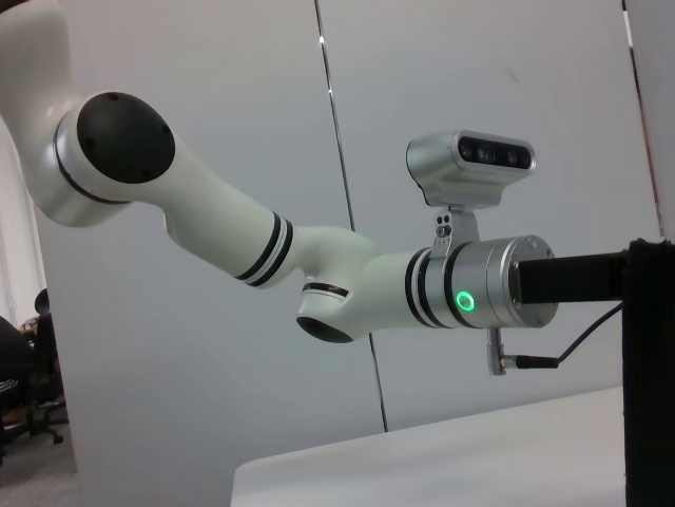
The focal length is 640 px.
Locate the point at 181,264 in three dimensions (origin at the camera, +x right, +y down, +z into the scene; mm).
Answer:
(-214, 12, 841)

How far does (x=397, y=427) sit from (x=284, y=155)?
1.304 ft

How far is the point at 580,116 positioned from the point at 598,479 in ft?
1.573

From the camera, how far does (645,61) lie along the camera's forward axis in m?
0.862

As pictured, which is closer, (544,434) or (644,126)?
(544,434)

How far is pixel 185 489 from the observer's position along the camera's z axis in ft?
2.789

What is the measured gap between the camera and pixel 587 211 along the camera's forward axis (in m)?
0.877

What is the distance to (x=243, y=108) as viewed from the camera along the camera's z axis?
83.4 cm

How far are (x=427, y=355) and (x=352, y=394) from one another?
0.115m

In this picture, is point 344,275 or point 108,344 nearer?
point 344,275

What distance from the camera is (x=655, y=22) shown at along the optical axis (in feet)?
2.729

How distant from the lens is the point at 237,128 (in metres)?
0.834

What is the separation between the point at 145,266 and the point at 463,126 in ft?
1.510

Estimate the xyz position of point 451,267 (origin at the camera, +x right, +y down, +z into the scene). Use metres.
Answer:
(0.076, 0.009, 0.450)

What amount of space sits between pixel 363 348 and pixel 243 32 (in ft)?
1.455

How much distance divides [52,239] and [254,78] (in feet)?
1.091

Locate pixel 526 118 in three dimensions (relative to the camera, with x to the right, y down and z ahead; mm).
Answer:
(245, -183, 864)

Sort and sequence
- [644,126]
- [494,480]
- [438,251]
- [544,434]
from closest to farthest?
[438,251], [494,480], [544,434], [644,126]

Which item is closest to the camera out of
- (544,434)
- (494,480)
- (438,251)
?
(438,251)

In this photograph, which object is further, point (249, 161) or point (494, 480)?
point (249, 161)

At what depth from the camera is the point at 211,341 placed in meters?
0.848

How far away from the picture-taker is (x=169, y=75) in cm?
82.4

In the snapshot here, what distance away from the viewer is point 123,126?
430 millimetres
